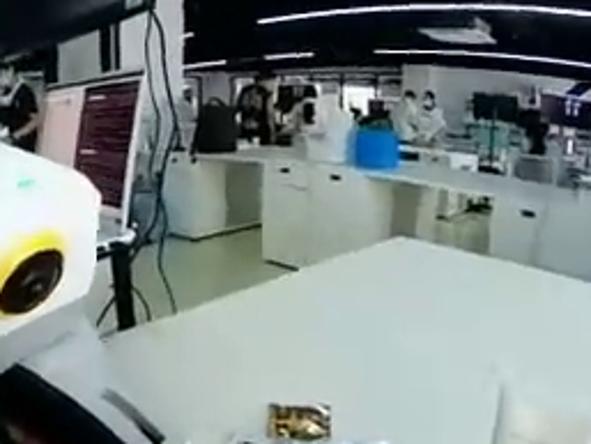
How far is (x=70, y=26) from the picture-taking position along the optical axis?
556 millimetres

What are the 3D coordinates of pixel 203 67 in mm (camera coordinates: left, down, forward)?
(1049, -1854, 5485)

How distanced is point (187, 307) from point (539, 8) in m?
4.203

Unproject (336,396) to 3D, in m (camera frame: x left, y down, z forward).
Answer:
(-0.048, 0.193, 0.512)

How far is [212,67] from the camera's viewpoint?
5503 millimetres

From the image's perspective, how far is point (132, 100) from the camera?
644mm

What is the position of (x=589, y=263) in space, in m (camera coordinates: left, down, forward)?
(-0.787, 0.079, 1.121)

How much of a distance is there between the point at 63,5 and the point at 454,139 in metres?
5.332

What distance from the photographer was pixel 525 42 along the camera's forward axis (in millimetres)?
4978

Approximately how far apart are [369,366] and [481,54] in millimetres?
5662

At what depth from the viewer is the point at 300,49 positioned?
5520 millimetres

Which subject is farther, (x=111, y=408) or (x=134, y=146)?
(x=134, y=146)

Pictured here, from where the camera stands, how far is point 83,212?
0.398ft

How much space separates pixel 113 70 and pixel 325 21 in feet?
16.322

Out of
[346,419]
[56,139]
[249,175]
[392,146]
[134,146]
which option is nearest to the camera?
[346,419]

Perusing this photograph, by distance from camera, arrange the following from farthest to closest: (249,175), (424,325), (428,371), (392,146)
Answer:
(249,175) > (392,146) > (424,325) > (428,371)

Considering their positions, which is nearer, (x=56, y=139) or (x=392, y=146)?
(x=56, y=139)

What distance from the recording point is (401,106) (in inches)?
213.80

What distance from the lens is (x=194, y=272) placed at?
308.4 cm

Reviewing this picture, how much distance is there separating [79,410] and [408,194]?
10.256 ft

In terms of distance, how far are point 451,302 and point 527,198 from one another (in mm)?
1790

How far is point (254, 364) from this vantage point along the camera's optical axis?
581mm

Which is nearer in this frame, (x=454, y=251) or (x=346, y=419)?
(x=346, y=419)
